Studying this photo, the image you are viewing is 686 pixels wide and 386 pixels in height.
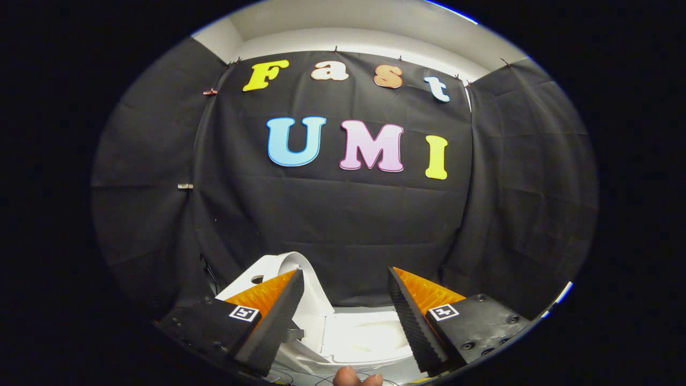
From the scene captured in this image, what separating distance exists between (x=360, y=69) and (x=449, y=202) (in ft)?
3.888

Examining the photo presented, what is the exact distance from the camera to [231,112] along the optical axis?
0.794 m

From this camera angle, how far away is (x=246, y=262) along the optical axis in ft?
3.044

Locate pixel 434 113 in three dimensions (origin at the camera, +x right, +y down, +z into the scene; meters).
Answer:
(0.583, -0.666, 0.938)

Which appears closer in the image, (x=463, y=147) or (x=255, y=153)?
(x=255, y=153)

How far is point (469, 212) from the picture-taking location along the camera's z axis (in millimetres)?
995

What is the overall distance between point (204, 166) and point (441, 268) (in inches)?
72.03

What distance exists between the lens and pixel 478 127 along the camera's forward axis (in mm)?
907

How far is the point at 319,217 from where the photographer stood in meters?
0.904

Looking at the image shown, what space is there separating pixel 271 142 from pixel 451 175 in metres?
1.106

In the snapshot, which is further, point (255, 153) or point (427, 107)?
point (427, 107)

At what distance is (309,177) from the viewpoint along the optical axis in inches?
34.68

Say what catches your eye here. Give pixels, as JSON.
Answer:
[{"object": "white toilet", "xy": [353, 338]}]

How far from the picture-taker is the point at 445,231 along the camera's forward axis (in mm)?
1021

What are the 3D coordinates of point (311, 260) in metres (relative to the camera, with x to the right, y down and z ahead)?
(-0.203, 0.393, 0.927)

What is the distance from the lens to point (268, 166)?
2.800ft

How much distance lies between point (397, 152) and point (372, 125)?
0.743 feet
